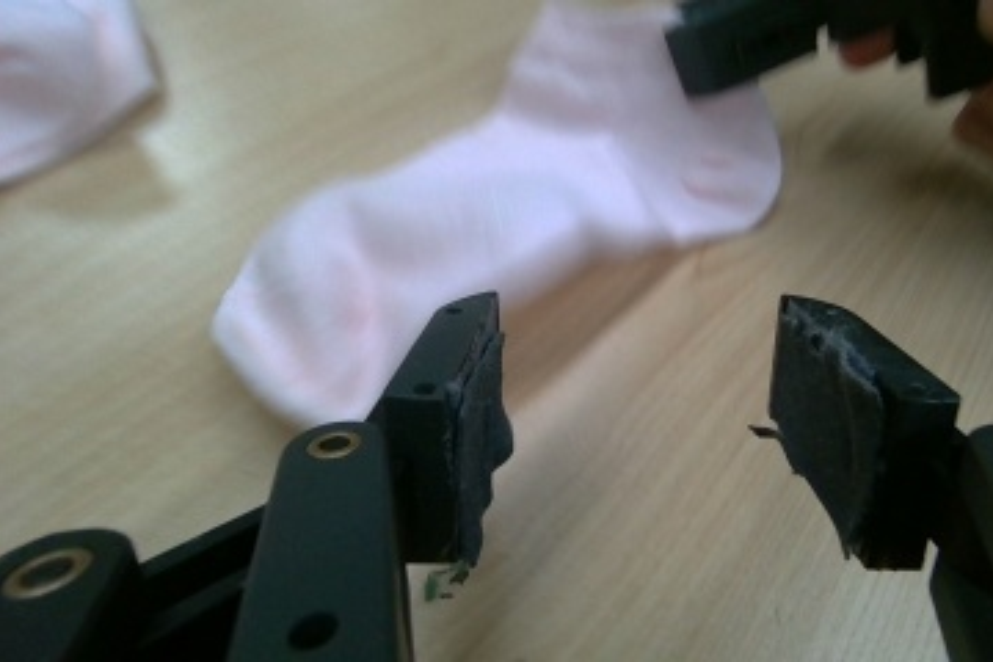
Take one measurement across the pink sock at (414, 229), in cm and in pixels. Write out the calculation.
True span ≈ 14.7 cm
Edges: (217, 326), (683, 98)
Apparent span = sqrt((683 - 217)^2 + (326 - 98)^2) = 519 px
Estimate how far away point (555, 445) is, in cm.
14.1
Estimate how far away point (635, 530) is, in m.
0.13
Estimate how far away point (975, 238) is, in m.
0.22
